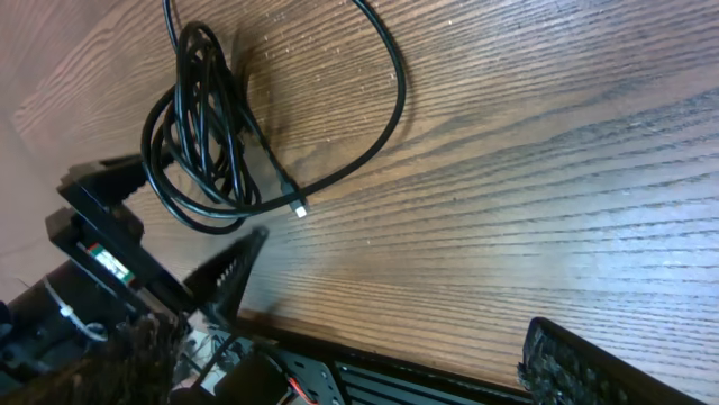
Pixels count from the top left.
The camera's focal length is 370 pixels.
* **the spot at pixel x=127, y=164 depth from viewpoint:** 21.6 cm.
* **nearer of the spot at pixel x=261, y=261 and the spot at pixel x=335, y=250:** The spot at pixel x=335, y=250.
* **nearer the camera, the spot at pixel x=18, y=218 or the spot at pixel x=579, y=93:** The spot at pixel x=579, y=93.
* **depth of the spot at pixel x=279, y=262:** 36.6 cm.
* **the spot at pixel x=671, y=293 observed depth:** 17.9 cm.
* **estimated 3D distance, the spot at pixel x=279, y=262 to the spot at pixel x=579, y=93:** 29.1 cm.
